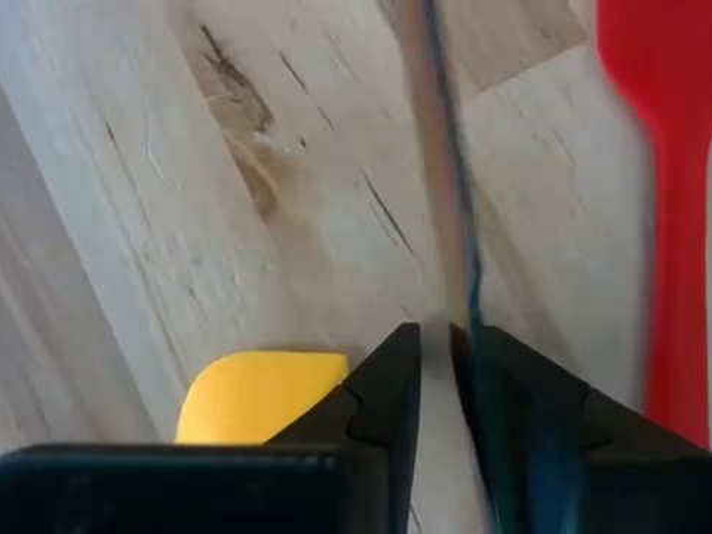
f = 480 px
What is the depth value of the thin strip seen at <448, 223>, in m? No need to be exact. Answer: 0.10 m
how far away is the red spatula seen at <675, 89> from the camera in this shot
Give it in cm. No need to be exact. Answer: 9 cm
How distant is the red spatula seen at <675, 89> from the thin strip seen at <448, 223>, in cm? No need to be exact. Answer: 5 cm
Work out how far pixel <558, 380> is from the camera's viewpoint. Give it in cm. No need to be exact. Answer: 7 cm
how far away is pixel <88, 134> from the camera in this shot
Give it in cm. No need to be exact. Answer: 12 cm
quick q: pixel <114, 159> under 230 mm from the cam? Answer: Yes
